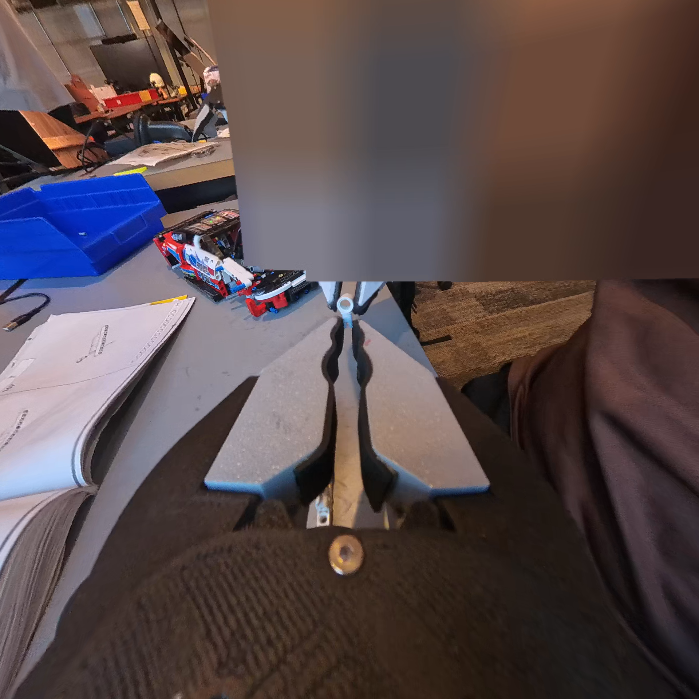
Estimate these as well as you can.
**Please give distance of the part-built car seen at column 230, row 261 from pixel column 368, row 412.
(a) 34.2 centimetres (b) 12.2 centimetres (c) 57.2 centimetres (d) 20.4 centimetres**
a

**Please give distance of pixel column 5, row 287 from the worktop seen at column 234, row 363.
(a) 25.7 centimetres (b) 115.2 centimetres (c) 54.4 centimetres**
c

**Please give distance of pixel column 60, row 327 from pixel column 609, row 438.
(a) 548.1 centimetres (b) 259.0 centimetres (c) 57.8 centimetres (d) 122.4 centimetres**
c

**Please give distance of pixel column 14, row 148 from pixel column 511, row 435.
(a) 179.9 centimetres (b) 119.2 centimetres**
b

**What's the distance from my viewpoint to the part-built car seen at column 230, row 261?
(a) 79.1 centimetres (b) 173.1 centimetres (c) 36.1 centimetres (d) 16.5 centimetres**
c

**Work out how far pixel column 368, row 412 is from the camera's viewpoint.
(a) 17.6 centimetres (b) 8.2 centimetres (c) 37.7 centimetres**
b

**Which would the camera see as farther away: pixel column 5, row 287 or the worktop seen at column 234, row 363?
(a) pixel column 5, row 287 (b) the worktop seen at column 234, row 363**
a

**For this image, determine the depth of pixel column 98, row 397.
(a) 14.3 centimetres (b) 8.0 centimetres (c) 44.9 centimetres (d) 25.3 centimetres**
d

